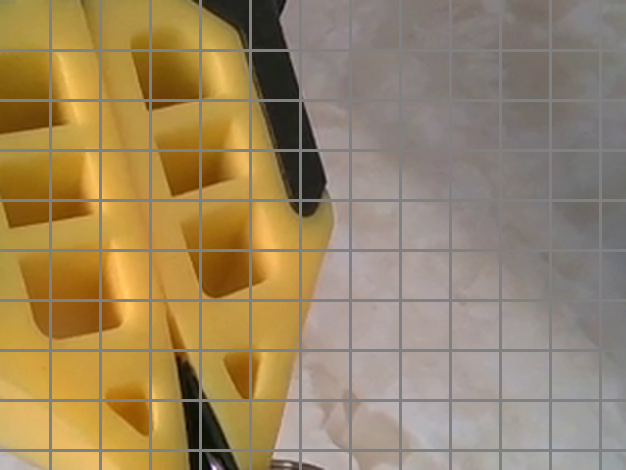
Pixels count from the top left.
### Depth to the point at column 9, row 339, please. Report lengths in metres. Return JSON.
{"estimate_m": 0.08}

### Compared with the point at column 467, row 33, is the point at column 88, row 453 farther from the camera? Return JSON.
{"estimate": false}

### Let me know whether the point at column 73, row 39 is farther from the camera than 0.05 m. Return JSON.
{"estimate": true}

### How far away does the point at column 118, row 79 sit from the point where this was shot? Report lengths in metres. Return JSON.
{"estimate_m": 0.09}

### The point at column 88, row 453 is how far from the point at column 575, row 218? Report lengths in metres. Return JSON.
{"estimate_m": 0.33}

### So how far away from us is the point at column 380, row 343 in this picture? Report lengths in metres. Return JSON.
{"estimate_m": 0.36}

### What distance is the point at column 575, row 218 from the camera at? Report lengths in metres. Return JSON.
{"estimate_m": 0.38}

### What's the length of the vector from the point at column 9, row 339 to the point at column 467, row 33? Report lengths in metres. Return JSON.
{"estimate_m": 0.43}

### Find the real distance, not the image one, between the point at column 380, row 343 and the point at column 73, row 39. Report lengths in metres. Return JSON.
{"estimate_m": 0.29}

